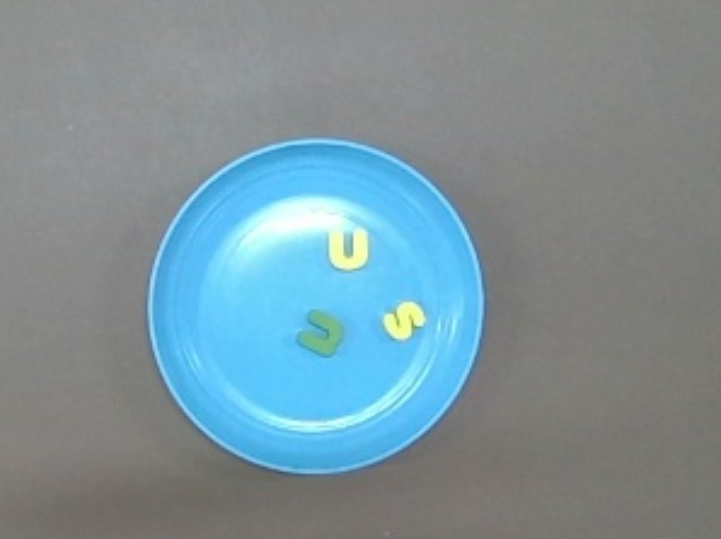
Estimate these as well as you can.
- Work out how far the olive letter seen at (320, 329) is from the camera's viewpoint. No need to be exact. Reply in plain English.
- 572mm or so.
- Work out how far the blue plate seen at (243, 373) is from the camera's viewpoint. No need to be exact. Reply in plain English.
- 574mm or so.
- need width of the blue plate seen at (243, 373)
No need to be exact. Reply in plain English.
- The blue plate seen at (243, 373): about 199mm.
